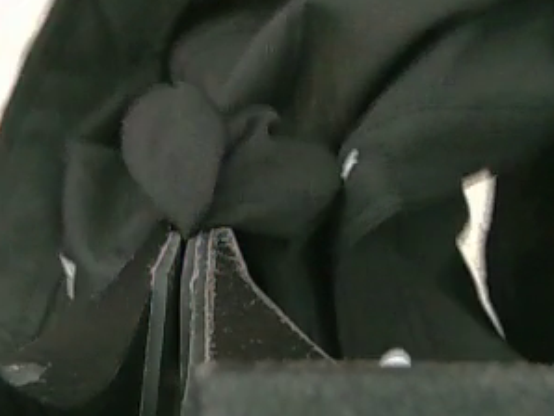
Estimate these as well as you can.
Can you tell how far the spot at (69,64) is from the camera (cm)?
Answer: Looks like 18.3 cm.
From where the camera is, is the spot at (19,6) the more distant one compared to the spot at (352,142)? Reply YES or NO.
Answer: YES
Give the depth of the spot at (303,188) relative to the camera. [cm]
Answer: It's roughly 14.4 cm from the lens.
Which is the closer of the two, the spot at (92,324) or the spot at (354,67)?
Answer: The spot at (92,324) is closer to the camera.
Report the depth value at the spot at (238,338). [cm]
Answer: 8.6 cm.
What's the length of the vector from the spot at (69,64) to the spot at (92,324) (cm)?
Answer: Straight line: 11.1 cm.
